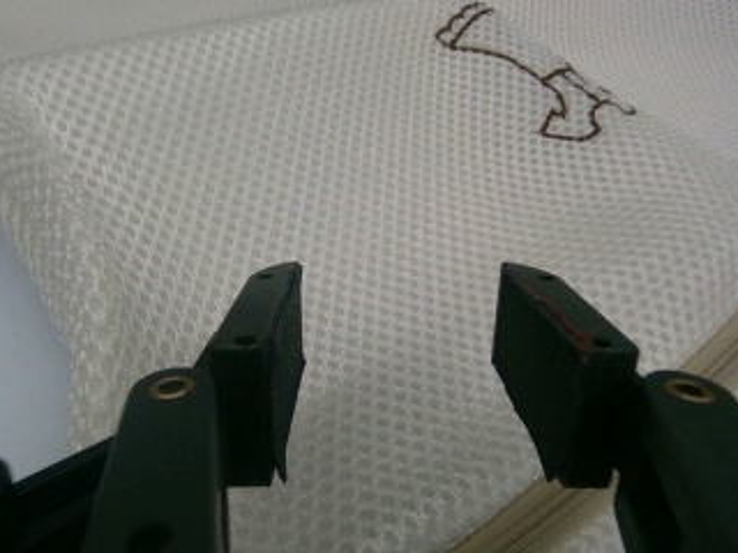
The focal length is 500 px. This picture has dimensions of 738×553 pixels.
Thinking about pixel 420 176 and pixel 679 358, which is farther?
pixel 420 176

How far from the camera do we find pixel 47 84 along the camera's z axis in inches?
6.02

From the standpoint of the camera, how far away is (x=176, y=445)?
0.06m

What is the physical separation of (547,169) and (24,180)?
178mm

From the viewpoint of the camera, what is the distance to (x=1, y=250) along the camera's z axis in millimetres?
143

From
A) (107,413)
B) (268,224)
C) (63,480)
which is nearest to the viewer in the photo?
(63,480)

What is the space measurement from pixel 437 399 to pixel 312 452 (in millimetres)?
39

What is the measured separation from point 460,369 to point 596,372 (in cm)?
6.9

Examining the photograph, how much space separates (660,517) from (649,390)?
1.6 cm

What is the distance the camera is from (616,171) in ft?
0.64

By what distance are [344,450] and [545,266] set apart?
0.322ft

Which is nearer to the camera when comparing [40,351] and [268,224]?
[40,351]

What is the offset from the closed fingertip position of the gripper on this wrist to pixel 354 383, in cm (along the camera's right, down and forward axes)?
(-1.0, 2.0, 1.6)

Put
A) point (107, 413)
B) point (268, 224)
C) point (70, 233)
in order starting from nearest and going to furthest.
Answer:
point (107, 413), point (70, 233), point (268, 224)

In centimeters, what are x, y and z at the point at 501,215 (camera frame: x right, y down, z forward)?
(4.8, -2.2, 18.4)

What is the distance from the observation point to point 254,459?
0.08 metres

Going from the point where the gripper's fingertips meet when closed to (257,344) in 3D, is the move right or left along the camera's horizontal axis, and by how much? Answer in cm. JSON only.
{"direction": "left", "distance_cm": 2.2}

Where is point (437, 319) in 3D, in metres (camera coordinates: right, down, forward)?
(0.021, 0.013, 0.154)

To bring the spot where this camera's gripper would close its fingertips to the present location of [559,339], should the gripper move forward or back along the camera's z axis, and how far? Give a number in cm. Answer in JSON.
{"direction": "back", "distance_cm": 3.5}

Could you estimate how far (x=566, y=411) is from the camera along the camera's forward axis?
3.02 inches

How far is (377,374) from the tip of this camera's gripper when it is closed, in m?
0.03

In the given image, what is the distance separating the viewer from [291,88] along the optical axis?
185 mm

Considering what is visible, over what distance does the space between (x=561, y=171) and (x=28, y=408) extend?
18.9cm

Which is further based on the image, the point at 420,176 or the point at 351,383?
the point at 420,176

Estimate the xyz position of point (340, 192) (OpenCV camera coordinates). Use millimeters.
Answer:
(-10, -29, 175)

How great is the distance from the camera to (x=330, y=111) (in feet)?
0.62

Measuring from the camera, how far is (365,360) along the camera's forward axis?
0.447ft
